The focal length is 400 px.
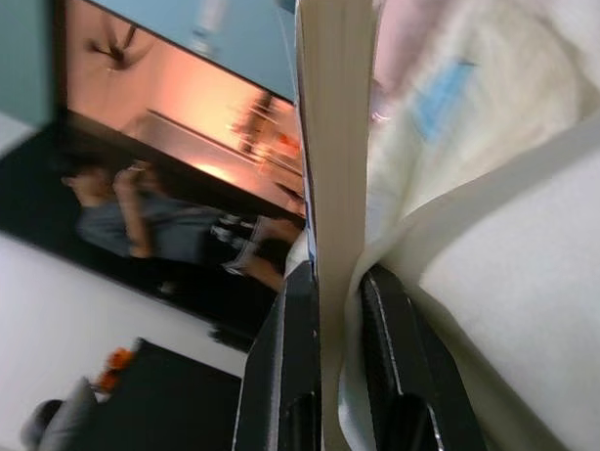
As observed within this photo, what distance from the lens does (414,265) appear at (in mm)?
91

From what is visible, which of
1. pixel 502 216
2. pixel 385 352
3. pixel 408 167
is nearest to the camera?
pixel 385 352

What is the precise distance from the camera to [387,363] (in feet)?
0.235

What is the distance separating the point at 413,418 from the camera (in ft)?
0.225

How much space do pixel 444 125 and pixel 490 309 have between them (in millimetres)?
358

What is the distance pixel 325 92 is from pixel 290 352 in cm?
5.1

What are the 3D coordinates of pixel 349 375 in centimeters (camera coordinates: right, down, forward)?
(1.2, 3.5, 9.4)

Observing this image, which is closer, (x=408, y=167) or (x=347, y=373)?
(x=347, y=373)

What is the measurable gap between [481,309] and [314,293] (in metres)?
0.038

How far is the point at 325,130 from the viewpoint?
0.270 ft

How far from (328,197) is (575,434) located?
0.215 ft

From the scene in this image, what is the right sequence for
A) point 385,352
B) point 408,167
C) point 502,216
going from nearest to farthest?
point 385,352 → point 502,216 → point 408,167

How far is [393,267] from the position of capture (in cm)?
9.5

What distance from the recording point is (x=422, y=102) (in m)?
0.445

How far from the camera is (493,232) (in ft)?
0.325

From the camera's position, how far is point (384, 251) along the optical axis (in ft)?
0.325

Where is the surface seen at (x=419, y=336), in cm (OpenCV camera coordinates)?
(2.3, 2.1, 7.7)

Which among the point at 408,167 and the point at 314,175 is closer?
the point at 314,175

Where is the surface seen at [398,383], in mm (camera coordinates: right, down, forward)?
(17, 27, 68)

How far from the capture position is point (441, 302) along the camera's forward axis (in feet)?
0.288

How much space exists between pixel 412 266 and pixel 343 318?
20 mm

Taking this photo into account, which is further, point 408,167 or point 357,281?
point 408,167

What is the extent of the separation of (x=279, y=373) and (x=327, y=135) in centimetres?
4.7
